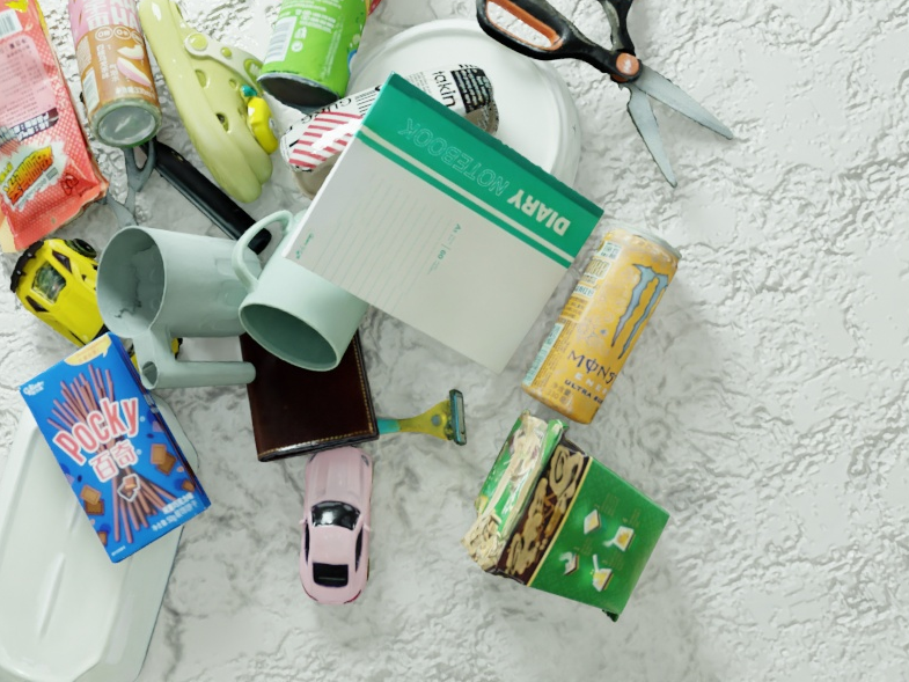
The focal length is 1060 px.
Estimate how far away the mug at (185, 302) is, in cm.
80.6
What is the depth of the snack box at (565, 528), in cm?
76.1
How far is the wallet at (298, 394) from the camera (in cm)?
83.0
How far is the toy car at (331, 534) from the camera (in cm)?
81.8
